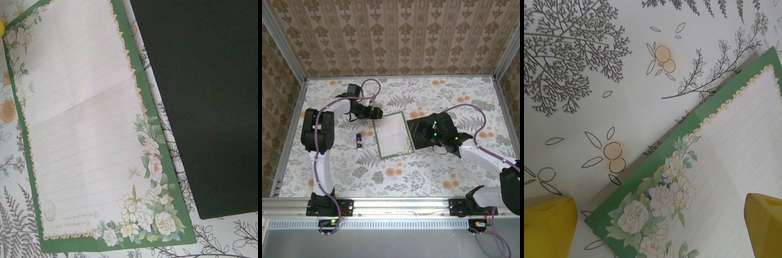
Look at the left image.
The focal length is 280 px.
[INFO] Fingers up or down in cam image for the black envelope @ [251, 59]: Up.
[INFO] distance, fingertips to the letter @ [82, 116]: 0.166 metres.
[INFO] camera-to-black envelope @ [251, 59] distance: 0.169 metres.
